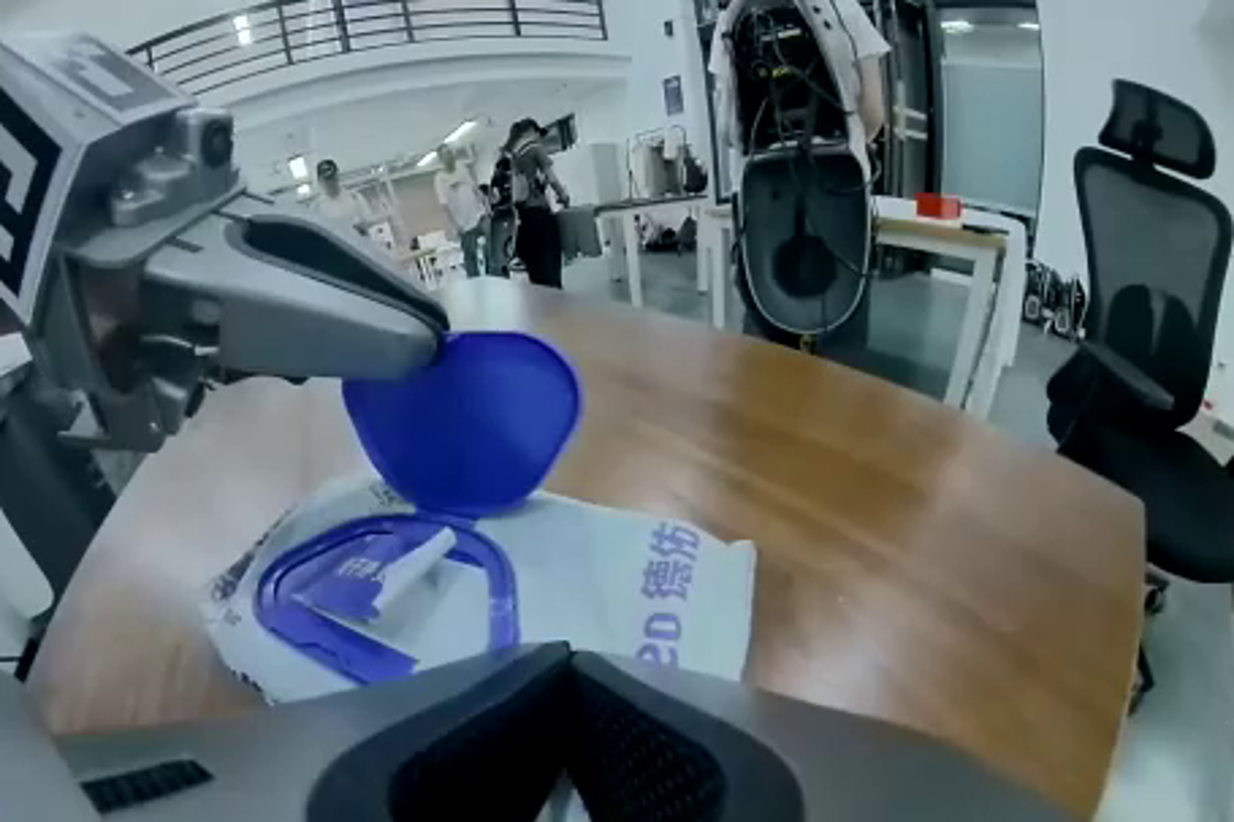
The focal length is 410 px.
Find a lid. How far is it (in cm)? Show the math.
Position in the image: (465, 411)
Edge pixels: (441, 348), (512, 506)
Apparent size = sqrt((512 - 441)**2 + (506 - 348)**2) = 173 px
True size ~ 7.0 cm
Distance = focal length * true size / apparent size = 410 * 7.0 / 173 = 16.6 cm
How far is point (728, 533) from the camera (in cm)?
17.1
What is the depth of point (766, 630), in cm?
13.0
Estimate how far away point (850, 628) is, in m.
0.122
